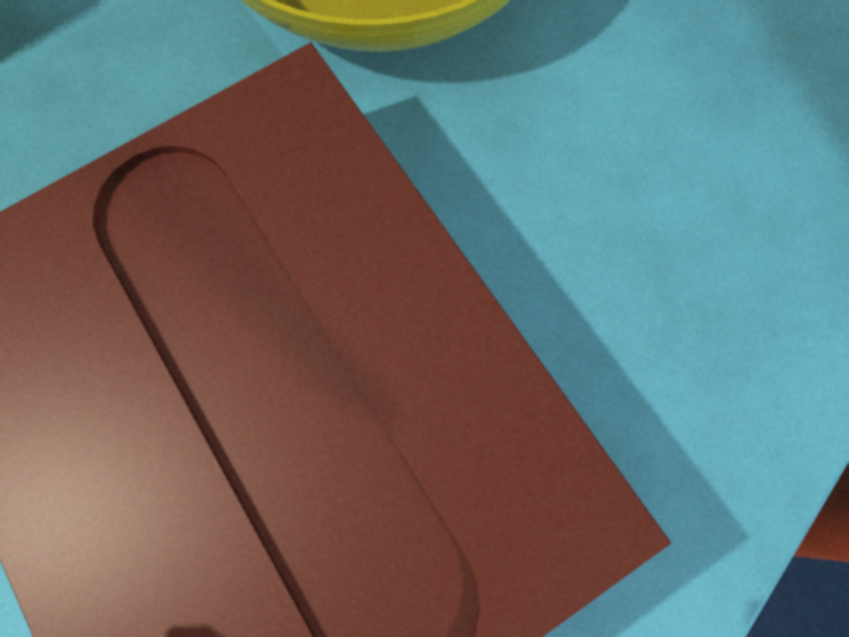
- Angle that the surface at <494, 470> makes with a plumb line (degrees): 90 deg
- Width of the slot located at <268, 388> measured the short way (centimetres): 4 cm
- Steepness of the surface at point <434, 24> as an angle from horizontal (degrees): 81 deg
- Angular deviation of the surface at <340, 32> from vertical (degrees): 10 deg
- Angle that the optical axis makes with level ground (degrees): 73 deg
